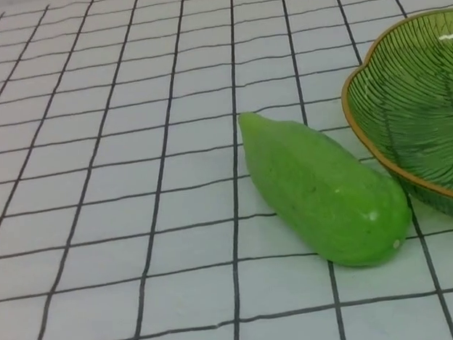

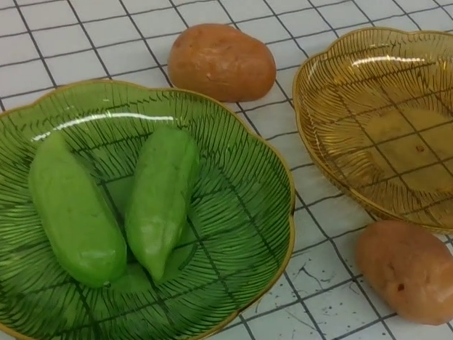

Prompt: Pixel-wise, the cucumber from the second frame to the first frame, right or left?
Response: right

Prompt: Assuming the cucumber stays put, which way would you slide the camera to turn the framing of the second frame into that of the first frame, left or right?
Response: left

